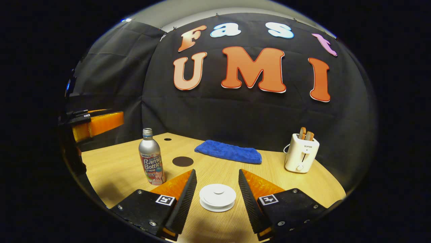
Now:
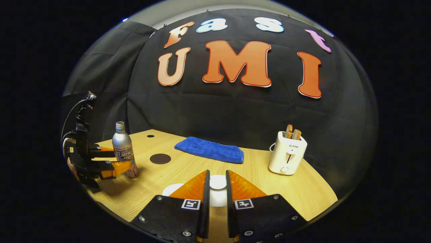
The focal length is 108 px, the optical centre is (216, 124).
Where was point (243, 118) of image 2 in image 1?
[260, 121]
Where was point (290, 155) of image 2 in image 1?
[305, 154]
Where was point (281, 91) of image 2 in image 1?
[294, 96]
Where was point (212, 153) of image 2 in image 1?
[233, 155]
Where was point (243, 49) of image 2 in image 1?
[259, 55]
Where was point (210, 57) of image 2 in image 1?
[228, 63]
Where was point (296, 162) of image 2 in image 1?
[310, 161]
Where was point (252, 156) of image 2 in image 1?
[268, 157]
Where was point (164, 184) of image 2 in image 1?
hidden
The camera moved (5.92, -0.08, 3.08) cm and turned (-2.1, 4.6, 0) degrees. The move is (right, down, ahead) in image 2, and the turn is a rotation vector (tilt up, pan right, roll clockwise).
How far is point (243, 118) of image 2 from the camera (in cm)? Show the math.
Same point in image 1: (260, 121)
Lens distortion: small
With the camera's turn undone = (260, 121) rotated by (2.1, -4.6, 0) degrees = (250, 117)
Parallax in x = 250 − 243 = 7 px, too small to triangulate
Depth ≈ 55.9 cm
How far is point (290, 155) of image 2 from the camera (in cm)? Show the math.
Same point in image 1: (305, 154)
Lens distortion: too large to triangulate
Depth ≈ 30.1 cm
